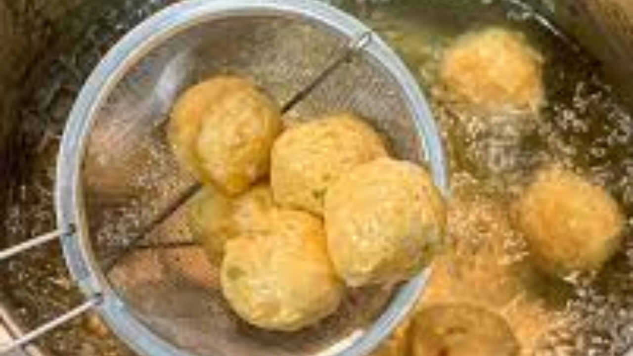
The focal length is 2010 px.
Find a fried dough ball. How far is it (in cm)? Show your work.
Position in the image: (383, 222)
Opposite edges: (350, 285), (413, 164)
Size in the image = sqrt((413 - 350)**2 + (285 - 164)**2) = 136 px
True size ~ 4.7 cm
Depth = focal length * true size / size in the image = 2010 * 4.7 / 136 = 69.5 cm
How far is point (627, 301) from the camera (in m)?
0.87
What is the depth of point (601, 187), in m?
0.88
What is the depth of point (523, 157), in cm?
88.8
